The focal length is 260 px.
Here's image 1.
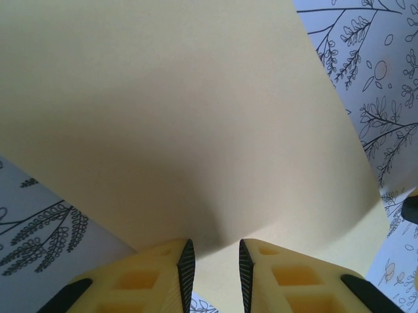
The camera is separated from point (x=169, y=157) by 83 mm.
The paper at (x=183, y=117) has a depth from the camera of 82 mm.
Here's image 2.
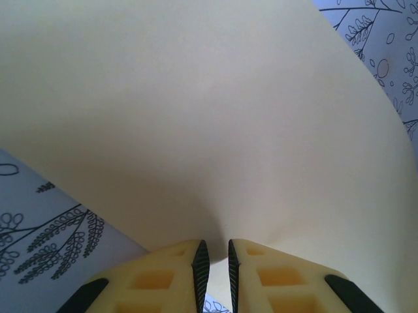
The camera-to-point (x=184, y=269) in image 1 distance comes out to 79 mm.
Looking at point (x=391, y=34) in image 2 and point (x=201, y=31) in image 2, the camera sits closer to point (x=201, y=31) in image 2.
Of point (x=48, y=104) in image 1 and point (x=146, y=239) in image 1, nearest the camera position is point (x=48, y=104) in image 1.
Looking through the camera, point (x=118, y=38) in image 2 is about 66 mm away.
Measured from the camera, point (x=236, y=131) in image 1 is 92 mm away.
